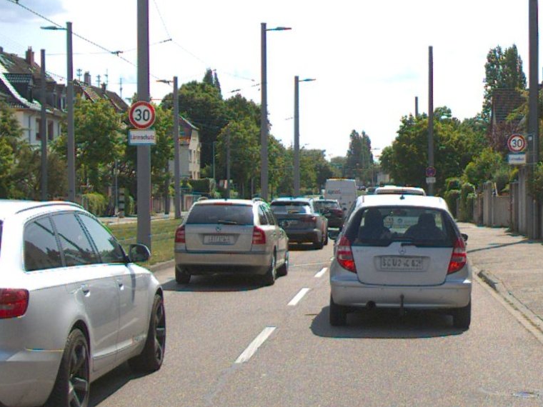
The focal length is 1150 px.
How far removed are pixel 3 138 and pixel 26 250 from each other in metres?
75.1

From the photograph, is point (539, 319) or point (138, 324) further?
point (539, 319)

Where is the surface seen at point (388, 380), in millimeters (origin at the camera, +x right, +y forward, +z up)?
(1002, 9897, -1457)

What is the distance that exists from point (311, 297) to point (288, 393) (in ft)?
29.5

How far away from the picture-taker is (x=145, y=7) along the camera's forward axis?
26486 millimetres

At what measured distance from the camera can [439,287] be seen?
523 inches

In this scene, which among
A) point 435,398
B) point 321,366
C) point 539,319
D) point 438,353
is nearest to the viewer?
point 435,398

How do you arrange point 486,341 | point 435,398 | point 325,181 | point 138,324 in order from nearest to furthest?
point 435,398
point 138,324
point 486,341
point 325,181

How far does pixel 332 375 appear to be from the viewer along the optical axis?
33.1ft

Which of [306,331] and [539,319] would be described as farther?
[539,319]

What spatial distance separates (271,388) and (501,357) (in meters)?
2.82

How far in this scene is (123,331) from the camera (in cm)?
922

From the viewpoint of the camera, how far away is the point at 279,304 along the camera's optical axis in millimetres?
16898

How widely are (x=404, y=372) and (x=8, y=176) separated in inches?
2713

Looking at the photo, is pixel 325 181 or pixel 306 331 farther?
pixel 325 181

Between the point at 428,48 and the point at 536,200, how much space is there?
3901 cm

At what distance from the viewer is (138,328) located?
9731 millimetres

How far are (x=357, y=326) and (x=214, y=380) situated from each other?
440cm

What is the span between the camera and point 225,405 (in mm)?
8811

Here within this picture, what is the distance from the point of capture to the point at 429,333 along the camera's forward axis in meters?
13.3

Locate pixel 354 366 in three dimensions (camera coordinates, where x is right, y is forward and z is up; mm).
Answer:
(763, 10637, -1434)

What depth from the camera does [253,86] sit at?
52.2 m

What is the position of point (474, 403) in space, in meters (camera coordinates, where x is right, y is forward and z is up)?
(1.54, 8.67, -1.45)
